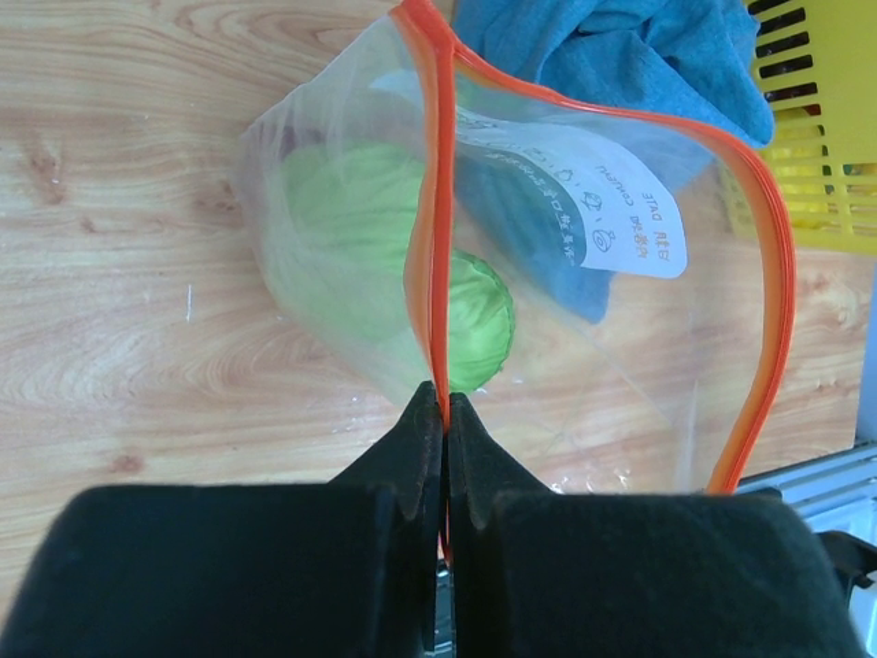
The remaining forward travel before the fingers are even with the yellow basket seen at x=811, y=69 is 292 mm.
The side-to-side move that centers the gripper on the yellow basket is 242 mm right.
